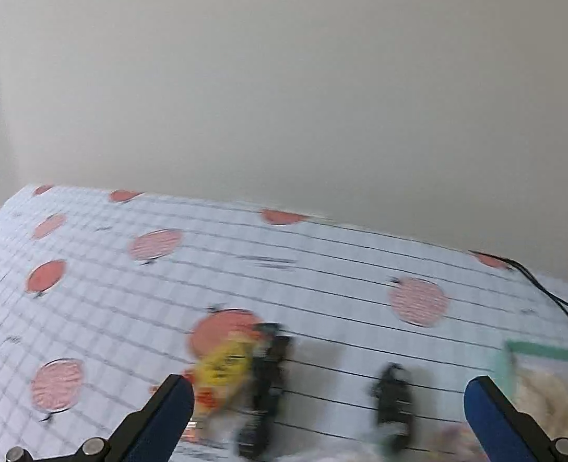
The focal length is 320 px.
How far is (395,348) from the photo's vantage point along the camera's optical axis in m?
0.262

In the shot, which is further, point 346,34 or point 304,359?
point 346,34

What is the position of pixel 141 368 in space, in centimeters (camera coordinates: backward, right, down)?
(-24.7, -13.1, 11.4)

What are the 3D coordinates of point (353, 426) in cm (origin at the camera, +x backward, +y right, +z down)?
(-20.4, 5.0, 14.5)

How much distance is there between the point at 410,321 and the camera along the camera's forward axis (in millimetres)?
287

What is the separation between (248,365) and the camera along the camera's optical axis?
0.225 meters

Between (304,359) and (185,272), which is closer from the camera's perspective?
(304,359)

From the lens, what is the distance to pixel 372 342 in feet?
0.880

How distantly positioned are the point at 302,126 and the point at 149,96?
0.274 metres

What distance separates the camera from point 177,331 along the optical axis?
281 mm

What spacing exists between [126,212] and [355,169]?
354 mm

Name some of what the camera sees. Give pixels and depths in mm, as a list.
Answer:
- pastel scrunchie (459, 445): 179 mm
- yellow snack packet (224, 372): 220 mm
- black toy car (394, 401): 191 mm
- bench (83, 293): 322 mm

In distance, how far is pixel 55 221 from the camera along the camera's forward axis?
45.9cm

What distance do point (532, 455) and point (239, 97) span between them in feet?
1.630

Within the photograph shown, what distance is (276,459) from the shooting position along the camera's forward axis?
0.606 feet

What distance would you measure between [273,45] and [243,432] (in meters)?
0.447

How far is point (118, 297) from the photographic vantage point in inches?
12.47

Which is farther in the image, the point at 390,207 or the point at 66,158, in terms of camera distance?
the point at 66,158
